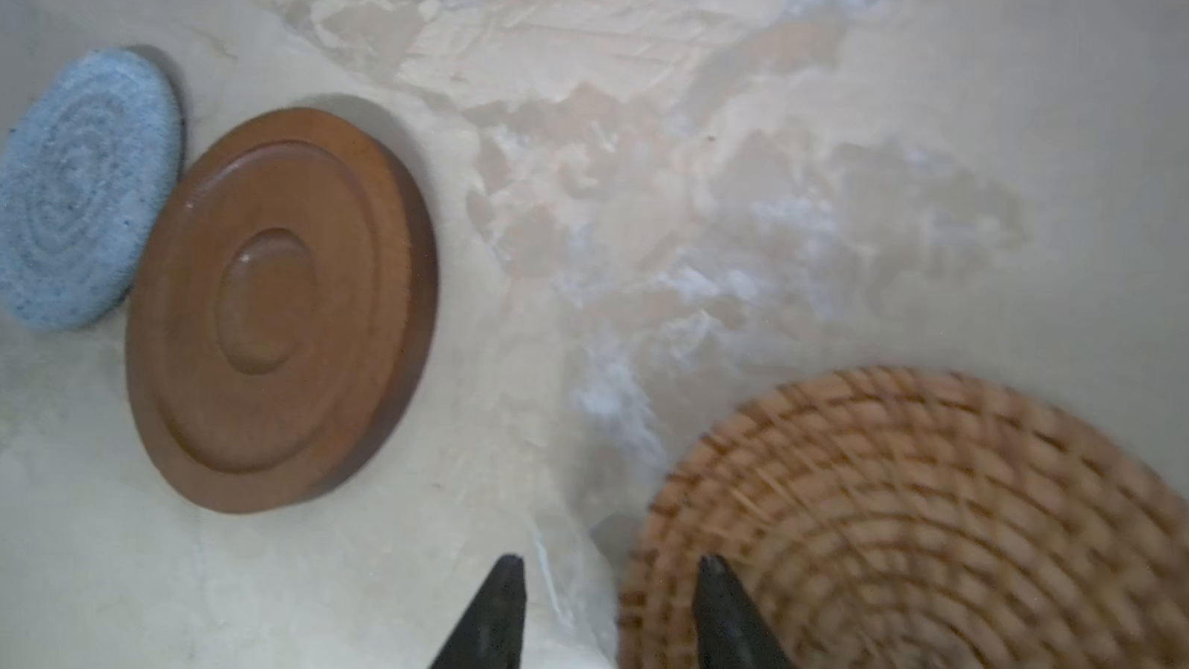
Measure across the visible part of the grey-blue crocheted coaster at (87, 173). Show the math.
Physical size ≈ 10.4 cm
Edge pixels: (20, 320), (139, 55)
Size in the image = √((139 − 20)² + (320 − 55)²) = 290 px
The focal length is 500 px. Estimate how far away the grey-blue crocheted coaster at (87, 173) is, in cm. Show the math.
Distance from the camera = focal length × physical size ÷ size in the image = 500 × 10.4 ÷ 290 = 17.9 cm
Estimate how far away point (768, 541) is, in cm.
9.9
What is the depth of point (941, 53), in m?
0.106
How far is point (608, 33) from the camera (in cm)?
13.3
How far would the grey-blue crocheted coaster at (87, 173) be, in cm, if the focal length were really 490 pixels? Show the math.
Distance from the camera = focal length × physical size ÷ size in the image = 490 × 10.4 ÷ 290 = 17.6 cm
